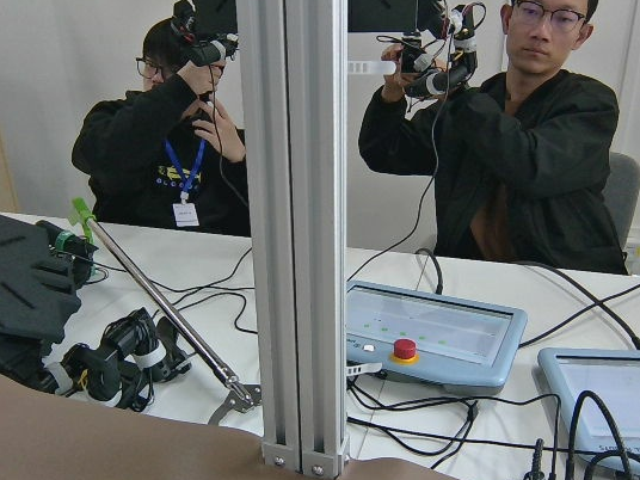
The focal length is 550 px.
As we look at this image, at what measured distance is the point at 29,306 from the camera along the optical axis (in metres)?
0.706

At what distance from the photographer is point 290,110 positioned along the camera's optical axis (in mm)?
343

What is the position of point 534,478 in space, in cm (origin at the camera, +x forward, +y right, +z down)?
(50.8, 19.9, 22.1)

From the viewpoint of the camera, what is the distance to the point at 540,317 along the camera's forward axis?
87.5 cm

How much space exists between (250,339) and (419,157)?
797 millimetres

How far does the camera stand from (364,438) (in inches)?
24.92

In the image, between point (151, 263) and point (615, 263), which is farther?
point (615, 263)

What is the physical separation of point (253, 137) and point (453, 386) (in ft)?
1.506

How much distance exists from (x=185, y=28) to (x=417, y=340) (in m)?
0.726

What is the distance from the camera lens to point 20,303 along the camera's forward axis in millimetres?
702

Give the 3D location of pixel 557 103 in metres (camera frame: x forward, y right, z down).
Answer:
(1.242, 0.534, -0.308)

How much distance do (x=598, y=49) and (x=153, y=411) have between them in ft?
6.758

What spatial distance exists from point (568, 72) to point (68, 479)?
1.293 meters

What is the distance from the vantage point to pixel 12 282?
2.380 ft

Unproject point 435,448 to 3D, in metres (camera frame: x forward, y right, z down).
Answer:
(0.615, 0.129, 0.233)

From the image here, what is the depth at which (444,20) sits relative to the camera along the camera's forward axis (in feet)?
2.993

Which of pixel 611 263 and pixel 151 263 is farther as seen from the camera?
pixel 611 263

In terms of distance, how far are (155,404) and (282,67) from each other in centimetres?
50.7

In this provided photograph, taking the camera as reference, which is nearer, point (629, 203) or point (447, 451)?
point (447, 451)

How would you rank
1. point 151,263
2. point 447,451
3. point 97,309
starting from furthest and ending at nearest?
point 151,263 → point 97,309 → point 447,451

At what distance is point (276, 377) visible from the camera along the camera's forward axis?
1.385 ft

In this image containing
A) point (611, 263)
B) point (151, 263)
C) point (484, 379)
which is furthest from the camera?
point (611, 263)

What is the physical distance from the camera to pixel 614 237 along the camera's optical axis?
1.288 meters
